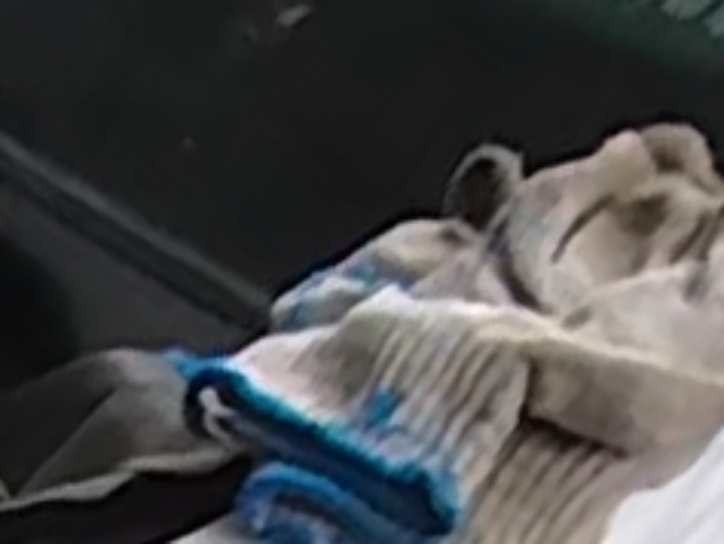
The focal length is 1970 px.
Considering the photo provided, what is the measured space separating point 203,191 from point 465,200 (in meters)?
0.083

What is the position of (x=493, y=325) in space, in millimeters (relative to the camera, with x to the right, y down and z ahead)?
(27, 11, 409)

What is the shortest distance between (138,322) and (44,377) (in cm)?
3.4

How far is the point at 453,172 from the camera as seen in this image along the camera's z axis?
544 mm

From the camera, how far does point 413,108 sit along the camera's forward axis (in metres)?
0.581

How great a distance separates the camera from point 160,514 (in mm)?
436

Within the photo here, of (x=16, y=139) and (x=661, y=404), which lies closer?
(x=661, y=404)

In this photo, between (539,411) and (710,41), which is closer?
(539,411)

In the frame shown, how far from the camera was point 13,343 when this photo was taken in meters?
0.560

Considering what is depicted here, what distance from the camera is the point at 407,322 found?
40.7 cm

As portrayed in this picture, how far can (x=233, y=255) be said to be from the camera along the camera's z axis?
55.7 cm

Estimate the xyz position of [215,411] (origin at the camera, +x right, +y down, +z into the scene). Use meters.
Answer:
(-0.030, 0.029, 0.406)

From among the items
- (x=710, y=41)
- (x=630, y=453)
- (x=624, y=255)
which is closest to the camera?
(x=630, y=453)

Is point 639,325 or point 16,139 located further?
point 16,139

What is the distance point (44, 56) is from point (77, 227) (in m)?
0.071

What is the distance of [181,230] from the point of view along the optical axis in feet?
1.869

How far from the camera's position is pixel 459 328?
1.338 feet

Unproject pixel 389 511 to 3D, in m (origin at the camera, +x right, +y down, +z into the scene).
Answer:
(0.005, 0.048, 0.394)

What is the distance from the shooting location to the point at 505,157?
533mm

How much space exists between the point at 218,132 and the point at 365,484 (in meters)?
0.220

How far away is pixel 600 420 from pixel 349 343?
54mm

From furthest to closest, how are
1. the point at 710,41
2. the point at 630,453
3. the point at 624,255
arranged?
the point at 710,41 → the point at 624,255 → the point at 630,453

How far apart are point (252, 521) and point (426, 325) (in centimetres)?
5.4
